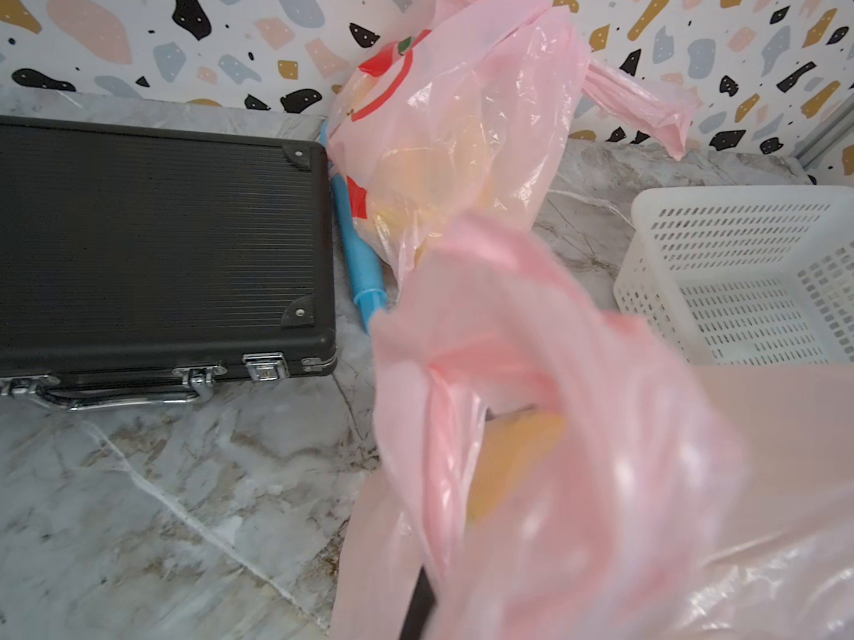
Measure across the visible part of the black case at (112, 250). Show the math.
Real span ≈ 21.2 cm
Edges: (107, 398), (118, 126)
Span in pixels = √((118 - 107)² + (398 - 126)²) = 272 px
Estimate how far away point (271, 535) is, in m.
0.289
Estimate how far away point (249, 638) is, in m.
0.263
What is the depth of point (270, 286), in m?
0.298
